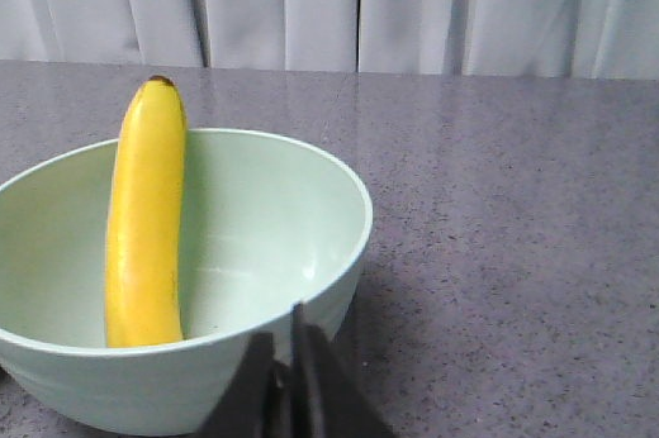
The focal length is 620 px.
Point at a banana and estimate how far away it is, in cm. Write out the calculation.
Location: (145, 222)
Edges: (109, 211), (181, 212)
Size in pixels = √((181 − 109)² + (212 − 211)²) = 72 px
Real size ≈ 4.0 cm
Depth = focal length × real size / size in pixels = 620 × 4.0 / 72 = 34.4 cm
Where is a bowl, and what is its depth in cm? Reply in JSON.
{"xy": [255, 222], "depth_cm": 39.1}
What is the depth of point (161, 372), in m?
0.226
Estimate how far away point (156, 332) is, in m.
0.313
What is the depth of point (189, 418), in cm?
25.2
